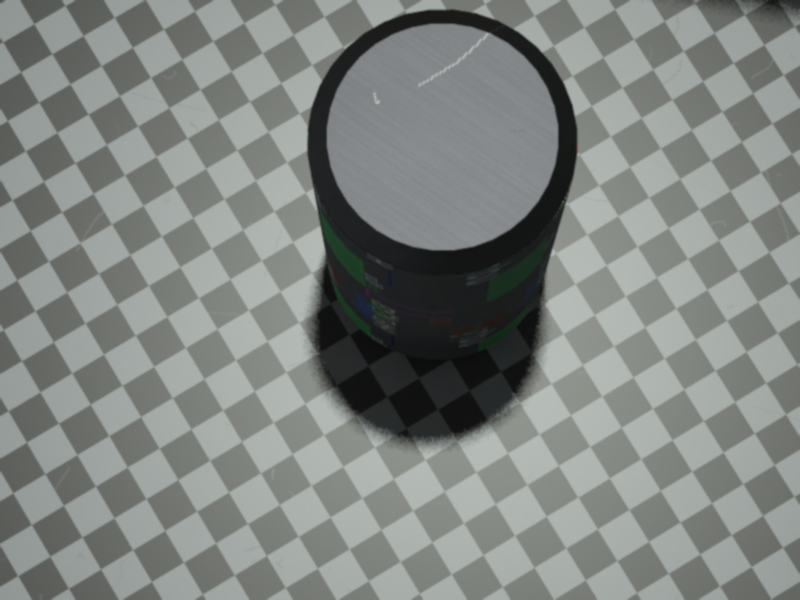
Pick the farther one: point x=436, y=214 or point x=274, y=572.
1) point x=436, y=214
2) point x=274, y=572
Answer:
2) point x=274, y=572
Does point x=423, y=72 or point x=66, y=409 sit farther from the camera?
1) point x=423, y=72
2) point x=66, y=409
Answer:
2) point x=66, y=409
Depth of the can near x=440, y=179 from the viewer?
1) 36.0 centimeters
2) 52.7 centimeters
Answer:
2) 52.7 centimeters
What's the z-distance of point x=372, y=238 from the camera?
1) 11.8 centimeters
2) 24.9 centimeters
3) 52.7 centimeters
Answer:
3) 52.7 centimeters
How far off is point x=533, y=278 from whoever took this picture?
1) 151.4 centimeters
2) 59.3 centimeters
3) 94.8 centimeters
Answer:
2) 59.3 centimeters
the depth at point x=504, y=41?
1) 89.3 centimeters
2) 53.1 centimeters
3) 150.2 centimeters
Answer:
2) 53.1 centimeters
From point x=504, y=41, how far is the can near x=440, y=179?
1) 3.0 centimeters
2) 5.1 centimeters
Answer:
1) 3.0 centimeters
